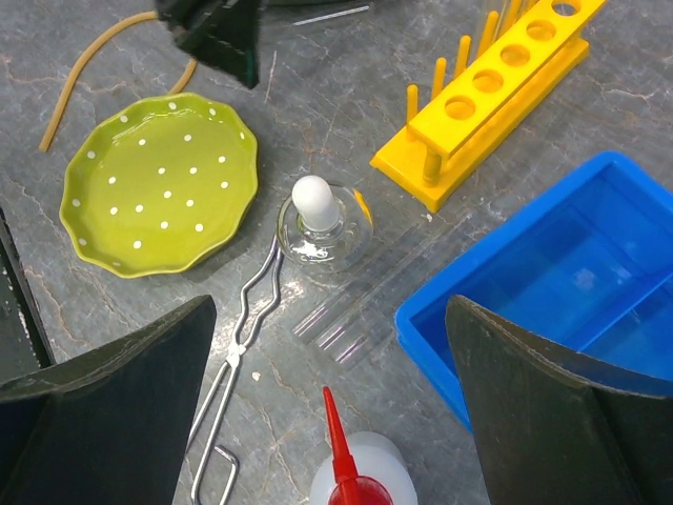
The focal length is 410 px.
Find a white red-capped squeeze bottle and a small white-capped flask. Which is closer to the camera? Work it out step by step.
White red-capped squeeze bottle: pixel (358, 479), depth ≈ 19.5 cm
Small white-capped flask: pixel (314, 216), depth ≈ 28.5 cm
Comparison: 19.5 < 28.5
Answer: white red-capped squeeze bottle
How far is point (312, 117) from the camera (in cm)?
41.8
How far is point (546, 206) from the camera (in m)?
0.276
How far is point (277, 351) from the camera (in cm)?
34.5
